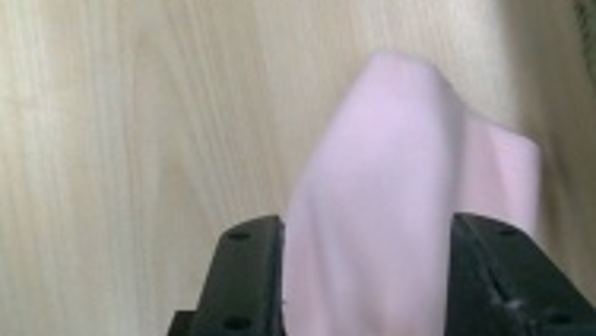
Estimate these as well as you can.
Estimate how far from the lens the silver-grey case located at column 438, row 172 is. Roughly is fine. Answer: There isn't a silver-grey case in this view.
Please give distance of the surface at column 413, row 106 from the surface at column 385, row 163. Roughly is fine. Answer: Roughly 2 cm.
Point to the pink cloth, then give the depth in cm. Answer: column 397, row 245, 20 cm
Checking: how far is the surface at column 477, row 93 from my camera right now? Roughly is fine. Answer: It's 21 cm away.
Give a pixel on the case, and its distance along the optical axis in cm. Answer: I can't see the case here.
